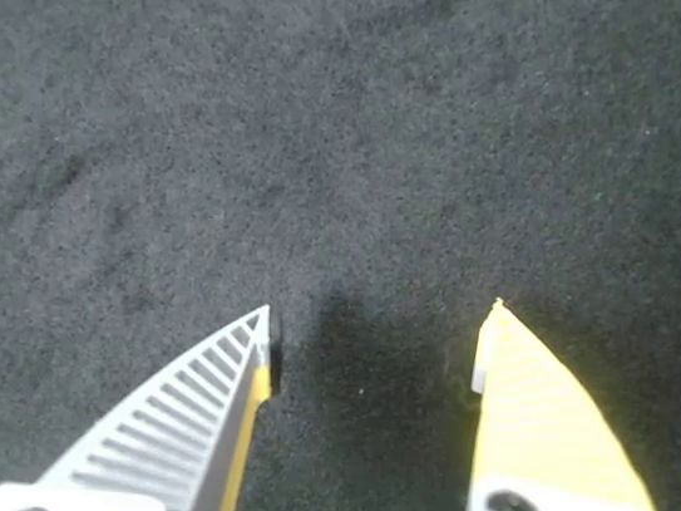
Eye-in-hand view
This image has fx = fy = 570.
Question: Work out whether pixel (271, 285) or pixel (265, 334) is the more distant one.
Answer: Pixel (271, 285).

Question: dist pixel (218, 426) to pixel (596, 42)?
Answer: 0.118 metres.

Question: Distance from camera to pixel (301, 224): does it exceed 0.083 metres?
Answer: Yes.

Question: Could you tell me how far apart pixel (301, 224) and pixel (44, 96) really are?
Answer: 0.075 metres.

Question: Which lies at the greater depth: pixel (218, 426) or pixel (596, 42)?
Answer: Pixel (596, 42).

